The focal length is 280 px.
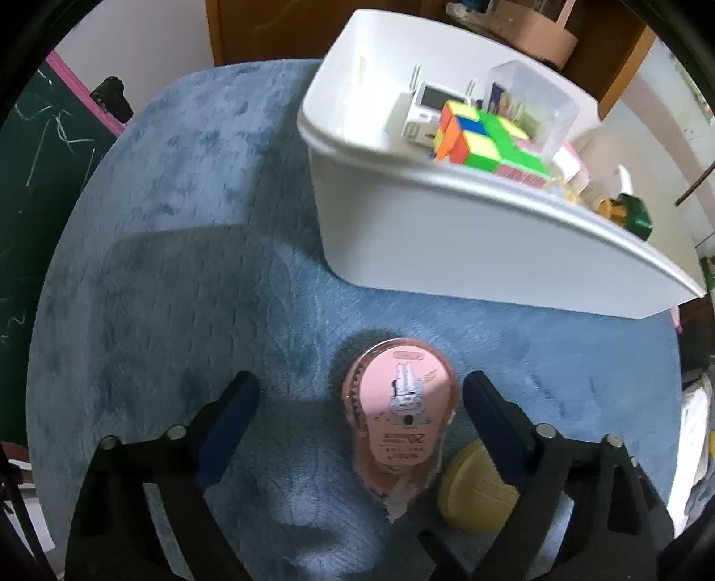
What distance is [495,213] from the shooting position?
62 millimetres

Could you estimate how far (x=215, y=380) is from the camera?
10.5 centimetres

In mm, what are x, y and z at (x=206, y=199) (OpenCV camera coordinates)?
(-90, -58, 137)

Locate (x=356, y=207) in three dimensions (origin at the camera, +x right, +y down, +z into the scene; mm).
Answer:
(0, -24, 69)

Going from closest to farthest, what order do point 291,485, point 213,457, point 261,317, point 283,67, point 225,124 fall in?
point 213,457 → point 291,485 → point 261,317 → point 225,124 → point 283,67

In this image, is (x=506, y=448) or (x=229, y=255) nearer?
(x=506, y=448)

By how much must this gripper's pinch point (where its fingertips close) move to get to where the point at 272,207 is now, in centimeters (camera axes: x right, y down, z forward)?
(-4.6, -8.5, 0.9)

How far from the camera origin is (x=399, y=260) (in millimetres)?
96

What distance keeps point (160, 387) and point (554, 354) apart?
20.8cm

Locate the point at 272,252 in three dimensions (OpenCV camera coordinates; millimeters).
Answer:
(-42, -23, 130)

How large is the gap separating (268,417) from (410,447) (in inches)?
2.30

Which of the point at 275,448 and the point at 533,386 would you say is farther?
the point at 533,386

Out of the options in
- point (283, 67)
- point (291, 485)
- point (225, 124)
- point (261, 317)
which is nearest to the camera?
point (291, 485)

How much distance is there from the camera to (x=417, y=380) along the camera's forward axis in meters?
0.100

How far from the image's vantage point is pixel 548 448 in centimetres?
5.6

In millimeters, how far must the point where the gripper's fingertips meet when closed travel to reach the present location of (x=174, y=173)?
175

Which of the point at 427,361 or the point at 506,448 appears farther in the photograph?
the point at 427,361

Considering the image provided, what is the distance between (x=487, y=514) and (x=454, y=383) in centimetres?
6.3

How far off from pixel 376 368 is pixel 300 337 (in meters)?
0.037

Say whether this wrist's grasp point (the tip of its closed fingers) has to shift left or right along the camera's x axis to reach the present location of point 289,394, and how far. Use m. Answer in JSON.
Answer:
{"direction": "left", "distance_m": 0.028}

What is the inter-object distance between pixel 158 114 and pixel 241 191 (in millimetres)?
178

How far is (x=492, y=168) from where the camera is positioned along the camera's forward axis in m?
0.109

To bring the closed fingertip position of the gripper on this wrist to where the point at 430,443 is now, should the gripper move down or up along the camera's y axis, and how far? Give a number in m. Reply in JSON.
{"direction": "down", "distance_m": 0.021}

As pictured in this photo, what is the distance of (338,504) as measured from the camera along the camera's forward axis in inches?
3.62

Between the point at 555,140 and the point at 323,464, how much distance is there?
0.216m

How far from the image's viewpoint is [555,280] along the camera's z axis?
0.097 metres

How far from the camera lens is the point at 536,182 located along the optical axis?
0.363 ft
